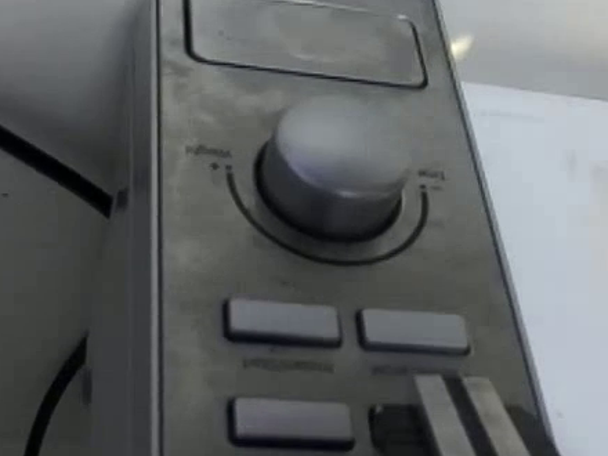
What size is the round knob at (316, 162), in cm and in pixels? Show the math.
Real span: about 3.1 cm
Edge pixels: (264, 145), (403, 191)
Span in the image = sqrt((403 - 264)^2 + (191 - 145)^2) = 146 px
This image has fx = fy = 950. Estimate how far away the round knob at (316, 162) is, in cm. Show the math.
Depth = focal length * real span / span in the image = 950 * 3.1 / 146 = 20.2 cm
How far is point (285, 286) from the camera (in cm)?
18.9
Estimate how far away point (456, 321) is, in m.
0.192
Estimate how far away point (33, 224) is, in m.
0.345
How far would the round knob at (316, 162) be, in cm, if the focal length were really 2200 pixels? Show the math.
Depth = focal length * real span / span in the image = 2200 * 3.1 / 146 = 46.7 cm
